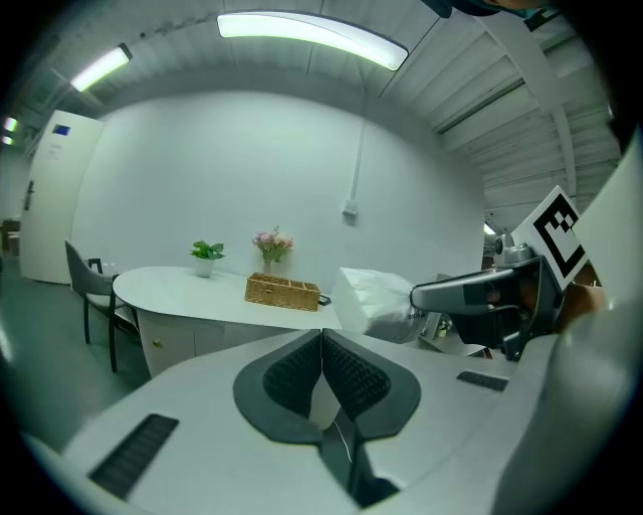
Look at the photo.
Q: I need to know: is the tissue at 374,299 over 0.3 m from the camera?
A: nope
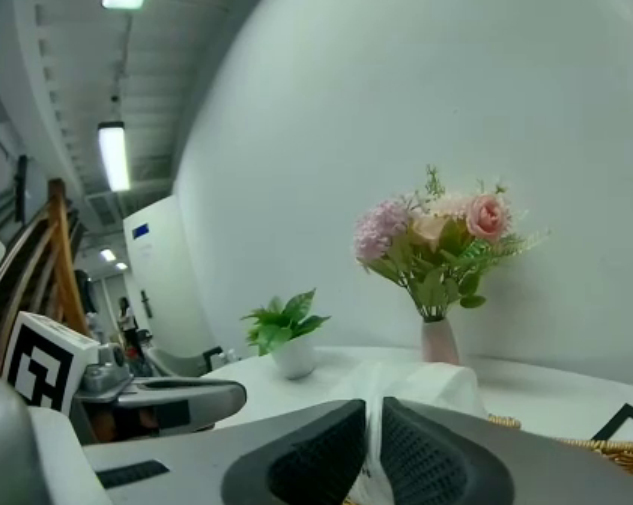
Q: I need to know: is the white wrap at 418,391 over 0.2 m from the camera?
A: nope
